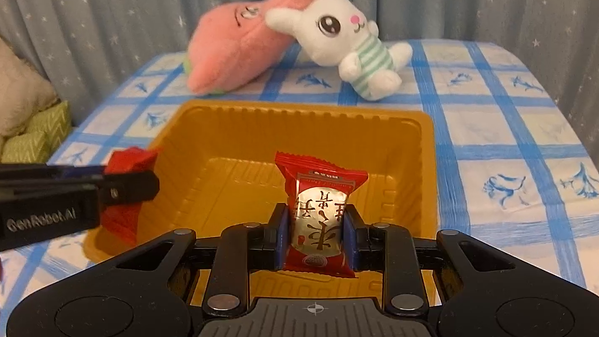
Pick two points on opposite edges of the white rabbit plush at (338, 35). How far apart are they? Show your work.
Real size: about 15.5 cm
Opposite edges: (303, 9), (401, 82)
Size in the image = sqrt((401 - 303)^2 + (82 - 9)^2) = 122 px
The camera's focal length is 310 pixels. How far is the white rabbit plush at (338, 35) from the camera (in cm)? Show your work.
Distance from the camera = focal length * real size / size in the image = 310 * 15.5 / 122 = 39.4 cm
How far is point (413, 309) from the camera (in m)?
0.054
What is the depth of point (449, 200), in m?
0.286
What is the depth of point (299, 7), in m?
0.393
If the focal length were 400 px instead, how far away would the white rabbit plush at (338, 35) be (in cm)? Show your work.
Distance from the camera = focal length * real size / size in the image = 400 * 15.5 / 122 = 50.8 cm
